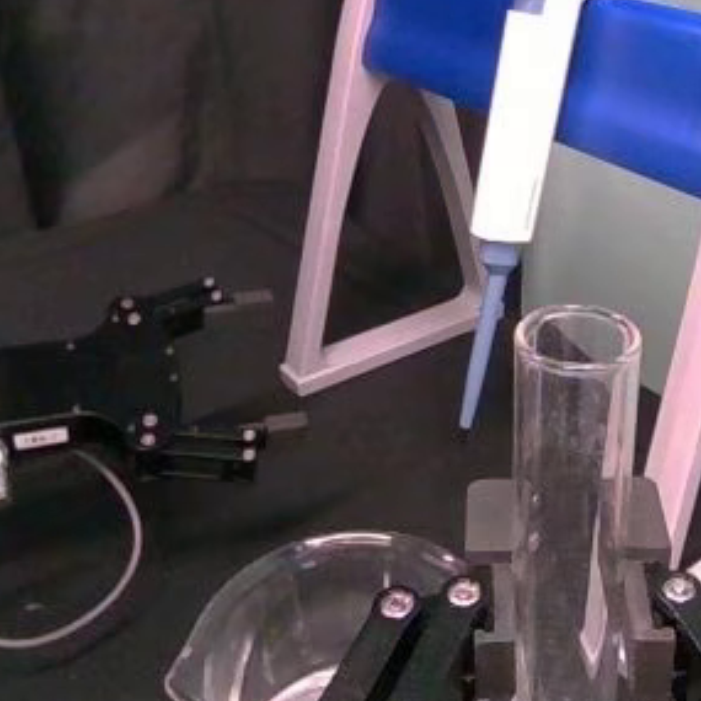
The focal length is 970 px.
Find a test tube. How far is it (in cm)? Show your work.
Pixel: (574, 623)
Opposite edges: (515, 506), (628, 507)
Span in the image = √((628 - 515)² + (507 - 506)²) = 113 px
Real span ≈ 1.7 cm
Depth = focal length · real span / span in the image = 970 · 1.7 / 113 = 14.6 cm
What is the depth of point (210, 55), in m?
0.850
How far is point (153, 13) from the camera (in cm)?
80.9
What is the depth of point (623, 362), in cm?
13.9
